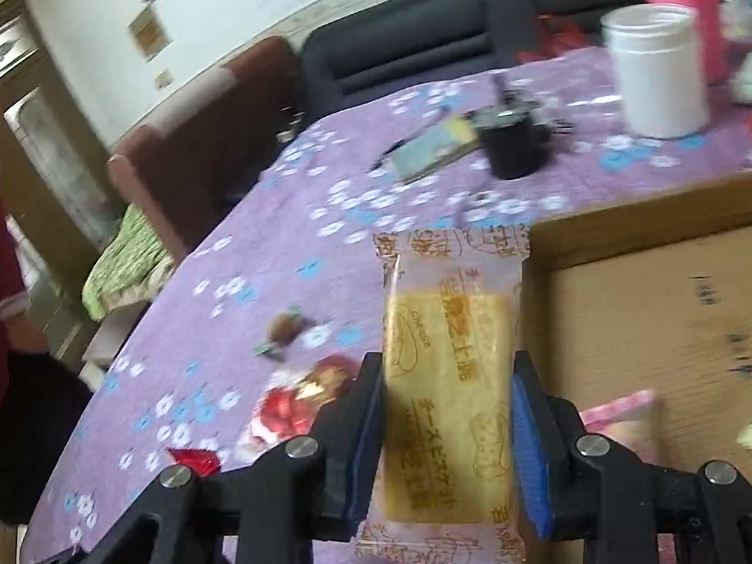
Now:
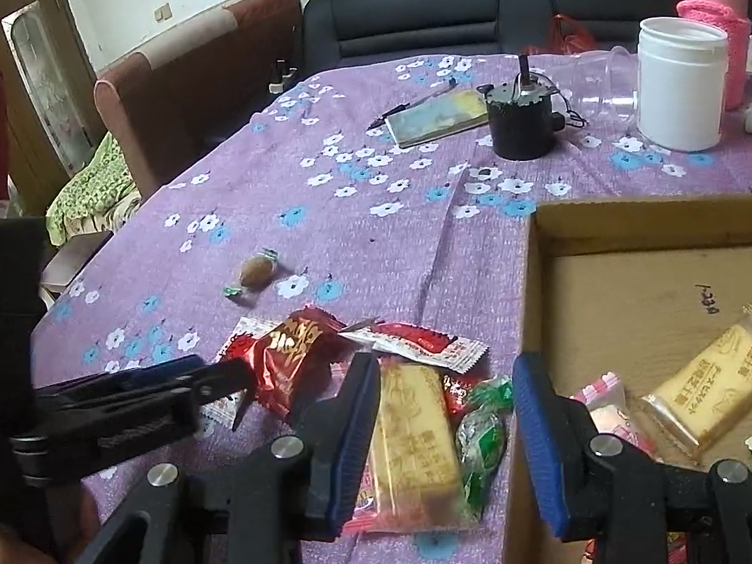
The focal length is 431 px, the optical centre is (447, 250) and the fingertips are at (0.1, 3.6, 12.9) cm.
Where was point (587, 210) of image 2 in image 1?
[580, 221]
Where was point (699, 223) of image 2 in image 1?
[691, 212]
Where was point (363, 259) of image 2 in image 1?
[377, 302]
